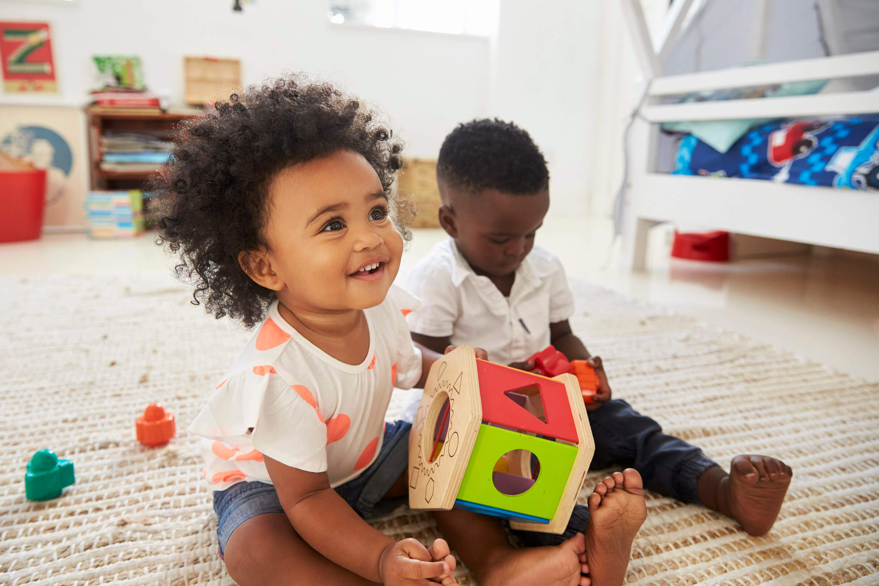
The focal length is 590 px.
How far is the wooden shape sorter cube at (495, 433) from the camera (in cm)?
56.1
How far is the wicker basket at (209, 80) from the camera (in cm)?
308.0
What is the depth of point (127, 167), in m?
2.84
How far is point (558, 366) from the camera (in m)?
0.79
